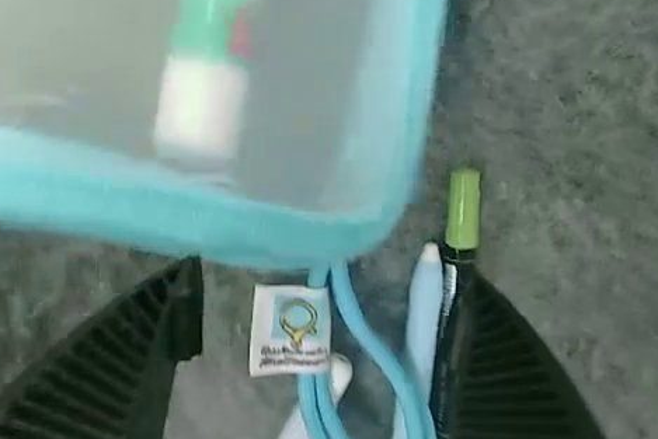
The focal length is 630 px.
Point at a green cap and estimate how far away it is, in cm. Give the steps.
Location: (463, 219)
Edge pixels: (462, 169), (462, 248)
Size in the image = 248 - 169 = 79 px
True size ≈ 2.6 cm
Distance = focal length * true size / size in the image = 630 * 2.6 / 79 = 20.7 cm
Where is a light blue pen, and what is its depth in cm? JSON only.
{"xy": [425, 289], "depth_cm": 21.3}
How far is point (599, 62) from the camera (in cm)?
20.5
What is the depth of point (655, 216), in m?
0.216
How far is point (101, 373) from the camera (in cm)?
9.7
